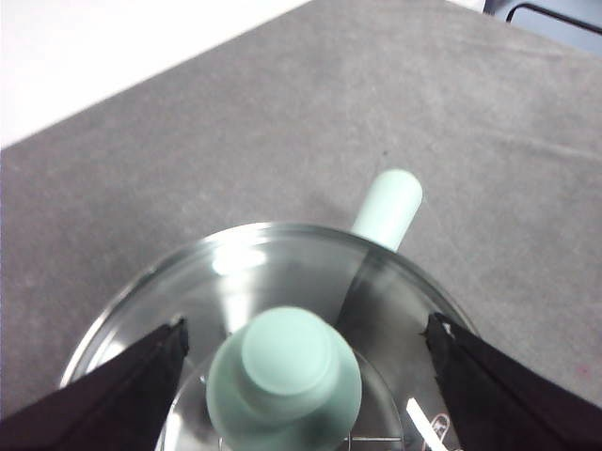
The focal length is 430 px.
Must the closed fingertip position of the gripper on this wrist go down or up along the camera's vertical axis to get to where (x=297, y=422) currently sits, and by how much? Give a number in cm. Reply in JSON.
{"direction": "down", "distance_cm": 2.7}

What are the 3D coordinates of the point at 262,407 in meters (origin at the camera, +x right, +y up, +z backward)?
(-0.013, -0.051, -0.120)

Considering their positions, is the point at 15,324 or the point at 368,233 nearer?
the point at 368,233

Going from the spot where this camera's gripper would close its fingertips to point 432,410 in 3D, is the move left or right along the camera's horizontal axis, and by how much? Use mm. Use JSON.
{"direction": "right", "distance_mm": 44}

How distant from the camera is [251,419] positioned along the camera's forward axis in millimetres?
123

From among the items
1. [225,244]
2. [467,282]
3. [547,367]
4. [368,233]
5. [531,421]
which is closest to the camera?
[531,421]

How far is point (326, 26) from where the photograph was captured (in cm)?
61.3

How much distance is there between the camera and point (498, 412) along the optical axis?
3.31 inches

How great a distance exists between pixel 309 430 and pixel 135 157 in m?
0.38

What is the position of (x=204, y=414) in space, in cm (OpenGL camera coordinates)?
(-4.3, -7.8, -17.7)

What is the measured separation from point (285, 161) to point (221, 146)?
7.0cm

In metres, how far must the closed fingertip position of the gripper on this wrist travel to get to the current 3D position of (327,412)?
0.03

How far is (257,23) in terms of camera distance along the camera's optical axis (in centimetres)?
60.7

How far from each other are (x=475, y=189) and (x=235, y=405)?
362mm

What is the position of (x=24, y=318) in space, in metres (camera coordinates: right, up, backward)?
(-0.211, -0.070, -0.320)

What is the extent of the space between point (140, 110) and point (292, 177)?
19.6cm

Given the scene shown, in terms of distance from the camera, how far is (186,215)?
1.270 ft

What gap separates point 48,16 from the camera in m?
0.39

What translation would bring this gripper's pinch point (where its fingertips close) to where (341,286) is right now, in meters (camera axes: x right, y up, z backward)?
(0.014, 0.003, -0.067)

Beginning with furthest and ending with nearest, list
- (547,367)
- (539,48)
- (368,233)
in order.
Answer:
1. (539,48)
2. (547,367)
3. (368,233)

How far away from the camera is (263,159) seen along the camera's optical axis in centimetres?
43.9

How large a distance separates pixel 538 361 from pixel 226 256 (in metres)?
0.26

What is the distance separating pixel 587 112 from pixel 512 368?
0.53 m

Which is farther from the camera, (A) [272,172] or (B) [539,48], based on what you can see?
(B) [539,48]

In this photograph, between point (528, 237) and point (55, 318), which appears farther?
point (528, 237)

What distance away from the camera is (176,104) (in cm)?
48.7

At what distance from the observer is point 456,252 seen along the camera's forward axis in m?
0.37
